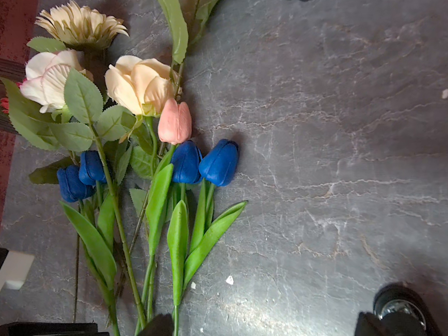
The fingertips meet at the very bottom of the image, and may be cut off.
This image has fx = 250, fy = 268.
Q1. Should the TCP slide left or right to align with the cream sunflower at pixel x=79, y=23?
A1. left

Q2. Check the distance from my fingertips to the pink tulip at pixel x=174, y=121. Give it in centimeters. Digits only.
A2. 22.4

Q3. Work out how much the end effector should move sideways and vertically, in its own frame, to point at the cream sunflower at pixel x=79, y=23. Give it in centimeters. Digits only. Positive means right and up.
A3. [-22.9, 11.6]

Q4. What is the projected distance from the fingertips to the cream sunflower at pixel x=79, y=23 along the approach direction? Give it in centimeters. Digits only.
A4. 30.2

